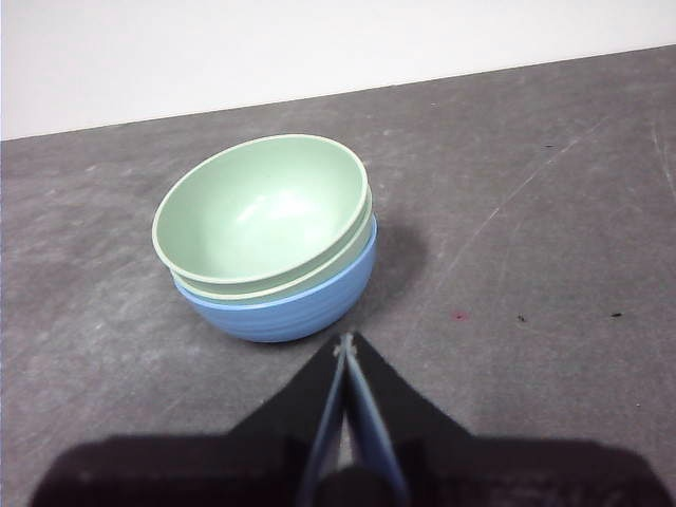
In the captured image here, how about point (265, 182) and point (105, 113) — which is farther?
point (105, 113)

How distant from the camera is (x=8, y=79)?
0.792m

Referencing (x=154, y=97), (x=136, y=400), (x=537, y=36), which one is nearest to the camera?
(x=136, y=400)

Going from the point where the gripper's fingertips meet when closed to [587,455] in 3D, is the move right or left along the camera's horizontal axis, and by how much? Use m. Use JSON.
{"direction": "right", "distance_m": 0.028}

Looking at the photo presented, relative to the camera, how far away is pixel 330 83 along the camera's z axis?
729 millimetres

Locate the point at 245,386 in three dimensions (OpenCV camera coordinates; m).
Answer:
(-0.062, 0.082, 0.291)

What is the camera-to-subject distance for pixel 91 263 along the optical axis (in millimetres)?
450

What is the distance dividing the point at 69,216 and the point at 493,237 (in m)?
0.473

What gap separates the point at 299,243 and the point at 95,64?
1.980 ft

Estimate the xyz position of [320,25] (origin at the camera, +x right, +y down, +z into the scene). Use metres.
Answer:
(-0.037, -0.323, 0.682)

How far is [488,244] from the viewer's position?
362 mm

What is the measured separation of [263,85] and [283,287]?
0.569m

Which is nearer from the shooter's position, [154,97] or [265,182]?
[265,182]

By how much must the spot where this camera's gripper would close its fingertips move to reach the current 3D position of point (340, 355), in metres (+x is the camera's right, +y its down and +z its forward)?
(-0.001, -0.001, -0.021)

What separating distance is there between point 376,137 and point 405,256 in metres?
0.247

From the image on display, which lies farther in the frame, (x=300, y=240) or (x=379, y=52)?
(x=379, y=52)

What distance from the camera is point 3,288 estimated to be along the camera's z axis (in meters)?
0.441

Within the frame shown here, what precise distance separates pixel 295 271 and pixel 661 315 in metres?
0.212

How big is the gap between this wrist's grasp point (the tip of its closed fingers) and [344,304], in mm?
160

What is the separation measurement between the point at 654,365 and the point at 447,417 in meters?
0.218

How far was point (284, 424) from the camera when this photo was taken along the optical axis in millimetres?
82

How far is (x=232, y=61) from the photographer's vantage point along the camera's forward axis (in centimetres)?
72.9

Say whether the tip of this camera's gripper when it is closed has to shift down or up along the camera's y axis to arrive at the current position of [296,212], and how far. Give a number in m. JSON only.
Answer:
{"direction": "up", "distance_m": 0.056}

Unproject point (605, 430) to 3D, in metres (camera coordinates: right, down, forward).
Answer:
(0.123, 0.085, 0.226)

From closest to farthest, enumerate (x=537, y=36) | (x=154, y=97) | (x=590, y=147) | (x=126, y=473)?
(x=126, y=473) < (x=590, y=147) < (x=537, y=36) < (x=154, y=97)

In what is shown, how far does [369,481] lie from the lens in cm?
9.3

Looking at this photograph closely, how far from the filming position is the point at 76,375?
32.5cm
